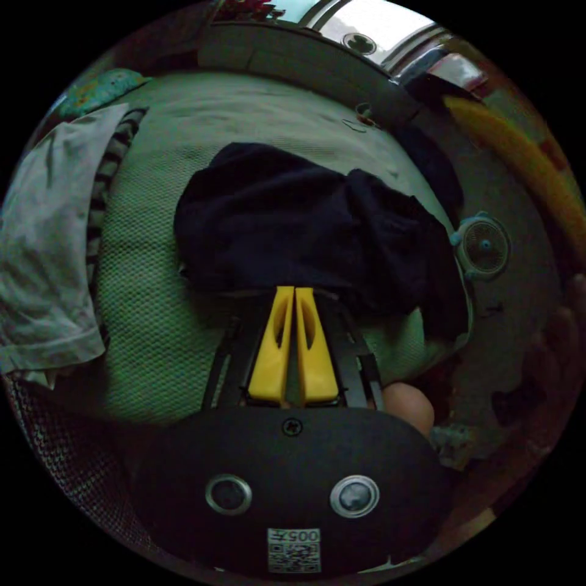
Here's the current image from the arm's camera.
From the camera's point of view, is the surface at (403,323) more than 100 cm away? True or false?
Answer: False
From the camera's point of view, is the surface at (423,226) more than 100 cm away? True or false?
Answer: False
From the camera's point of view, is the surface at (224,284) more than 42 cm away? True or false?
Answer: False
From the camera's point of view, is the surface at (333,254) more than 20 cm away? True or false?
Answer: True
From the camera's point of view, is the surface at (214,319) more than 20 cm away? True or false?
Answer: True
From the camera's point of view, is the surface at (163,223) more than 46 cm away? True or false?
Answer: False
